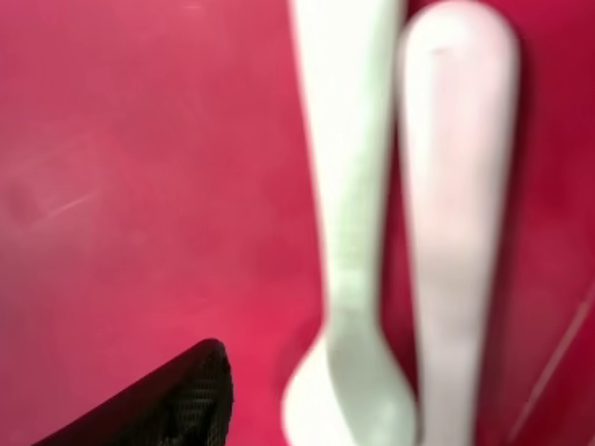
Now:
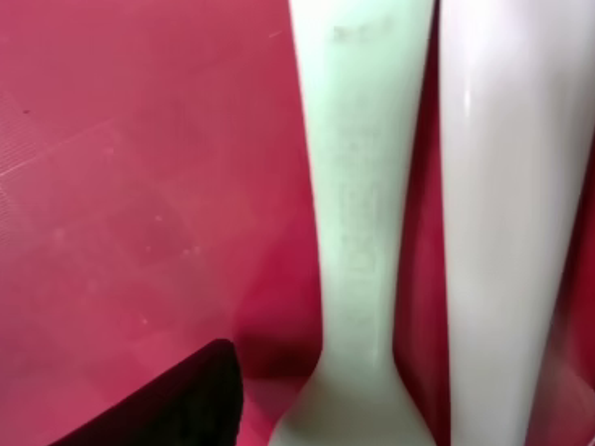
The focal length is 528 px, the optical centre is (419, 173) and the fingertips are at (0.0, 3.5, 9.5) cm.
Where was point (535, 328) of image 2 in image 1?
[478, 302]
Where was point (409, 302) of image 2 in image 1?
[390, 280]
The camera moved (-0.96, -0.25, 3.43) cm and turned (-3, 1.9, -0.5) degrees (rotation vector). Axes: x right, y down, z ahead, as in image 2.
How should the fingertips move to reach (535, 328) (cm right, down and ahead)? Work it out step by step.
Match in image 1: (478, 302)
Lens distortion: small
Corrected for the turn = (478, 302) rotated by (3, -1.9, 0.5) degrees = (459, 273)
Shift in x = 459 − 535 = -76 px
Pixels from centre = 459 − 419 = 40 px
Depth = (focal length × move right − pixels from centre × move ahead) ÷ shift = (528 × (-0.96) − 40 × 3.43) ÷ (-76) = (-506.88 − 137.2) ÷ (-76) = -644.08 ÷ (-76) = 8.5 cm
Right of the camera = (x − centre x) × depth ÷ focal length = (535 − 419) × 8.5 ÷ 528 = 1.9 cm
Down from the camera = (y − centre y) × depth ÷ focal length = (328 − 173) × 8.5 ÷ 528 = 2.5 cm
From the fingertips = (right, down, depth) − fingertips = (1.9, 2.5, 8.5) − (0.0, 3.5, 9.5) = (1.9, -1.0, -1.0) cm
Would the fingertips close on that exact spot? maybe
